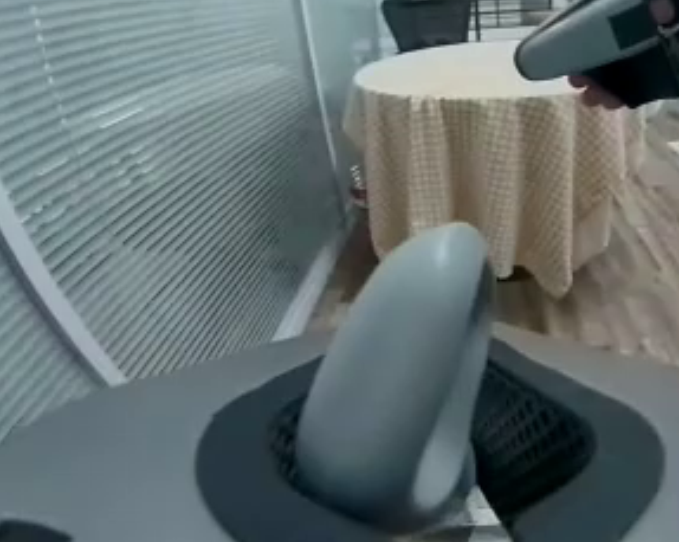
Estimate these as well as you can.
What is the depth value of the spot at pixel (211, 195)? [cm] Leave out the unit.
85.6
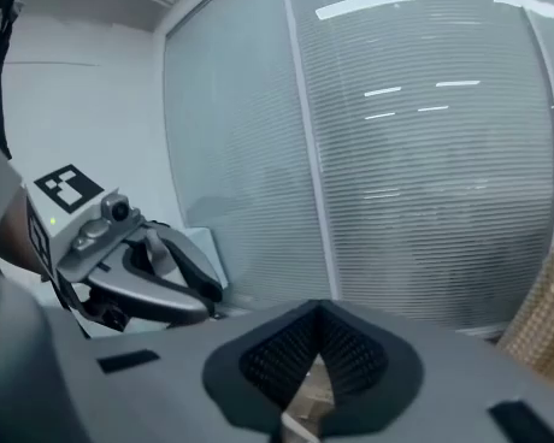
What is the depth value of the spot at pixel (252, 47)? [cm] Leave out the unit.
72.5
